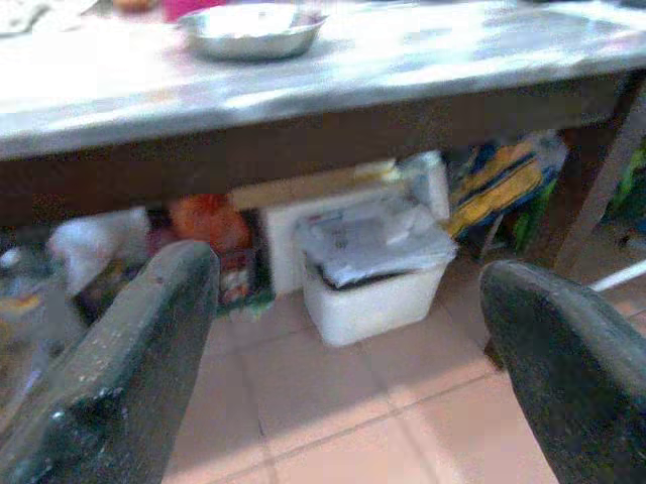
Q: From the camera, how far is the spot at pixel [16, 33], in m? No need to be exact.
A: 0.46 meters
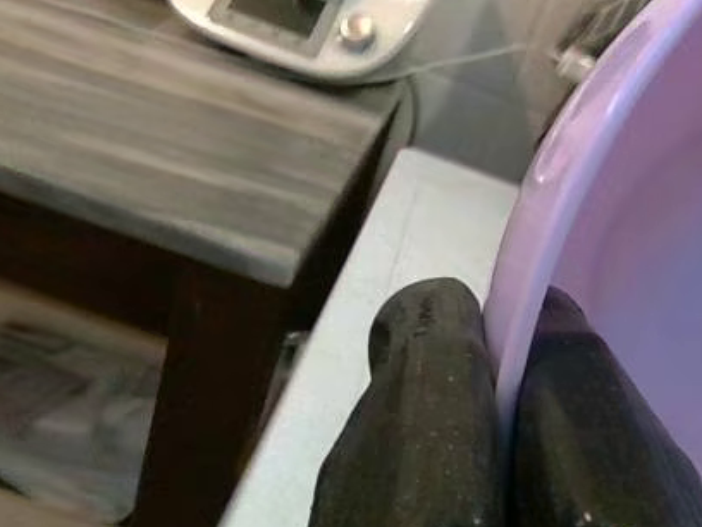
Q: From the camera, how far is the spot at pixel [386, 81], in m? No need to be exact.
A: 0.85 meters
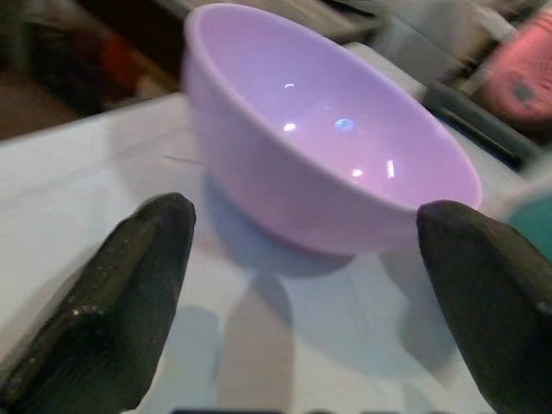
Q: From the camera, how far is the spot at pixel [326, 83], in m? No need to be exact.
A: 0.21 meters
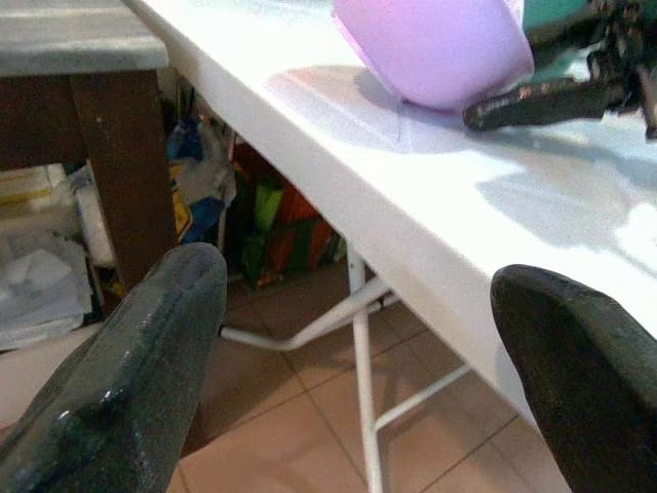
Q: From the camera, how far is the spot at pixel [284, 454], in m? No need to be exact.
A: 0.77 meters
